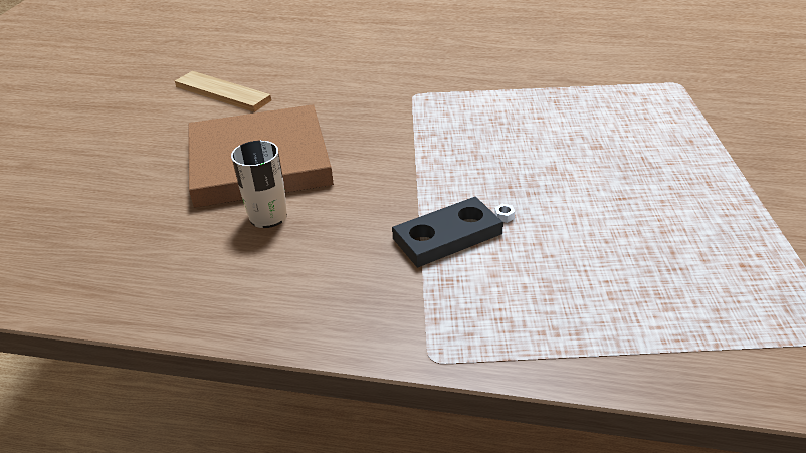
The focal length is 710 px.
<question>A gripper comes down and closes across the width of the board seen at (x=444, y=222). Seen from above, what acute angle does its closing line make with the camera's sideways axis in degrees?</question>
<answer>Around 64°</answer>
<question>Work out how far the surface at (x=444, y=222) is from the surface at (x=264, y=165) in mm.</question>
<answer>Around 161 millimeters</answer>
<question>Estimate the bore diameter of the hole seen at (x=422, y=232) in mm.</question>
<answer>Around 22 millimeters</answer>
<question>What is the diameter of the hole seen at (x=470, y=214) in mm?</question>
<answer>Around 22 millimeters</answer>
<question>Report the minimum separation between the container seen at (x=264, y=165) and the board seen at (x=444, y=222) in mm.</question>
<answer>Around 103 millimeters</answer>
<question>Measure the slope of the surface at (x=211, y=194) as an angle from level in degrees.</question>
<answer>Around 90°</answer>
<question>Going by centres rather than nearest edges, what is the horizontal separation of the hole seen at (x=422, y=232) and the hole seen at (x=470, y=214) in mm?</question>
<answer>Around 49 millimeters</answer>
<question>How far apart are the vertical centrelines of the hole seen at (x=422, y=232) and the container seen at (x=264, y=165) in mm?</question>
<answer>Around 150 millimeters</answer>
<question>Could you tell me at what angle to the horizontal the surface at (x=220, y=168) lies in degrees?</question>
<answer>Around 0°</answer>
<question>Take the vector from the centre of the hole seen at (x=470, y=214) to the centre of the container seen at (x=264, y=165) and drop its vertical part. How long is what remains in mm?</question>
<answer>Around 187 millimeters</answer>
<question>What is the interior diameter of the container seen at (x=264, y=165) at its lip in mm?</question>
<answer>Around 38 millimeters</answer>
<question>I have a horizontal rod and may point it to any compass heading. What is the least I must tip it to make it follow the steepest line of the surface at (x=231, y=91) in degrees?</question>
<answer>Around 0°</answer>
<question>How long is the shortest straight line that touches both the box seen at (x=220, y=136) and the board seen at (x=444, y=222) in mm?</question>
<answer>Around 104 millimeters</answer>
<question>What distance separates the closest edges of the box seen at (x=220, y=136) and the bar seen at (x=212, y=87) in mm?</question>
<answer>Around 41 millimeters</answer>
